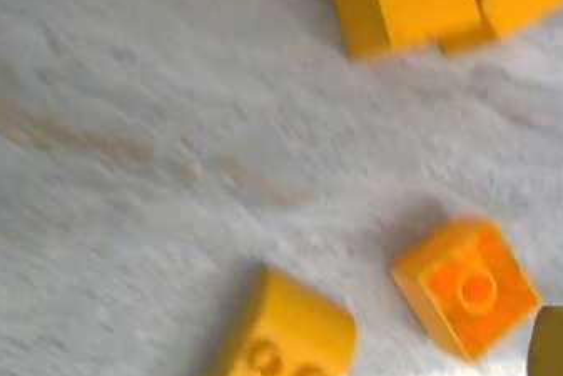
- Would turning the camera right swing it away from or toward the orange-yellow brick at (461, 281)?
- Toward
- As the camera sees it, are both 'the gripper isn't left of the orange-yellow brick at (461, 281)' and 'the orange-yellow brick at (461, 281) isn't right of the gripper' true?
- No
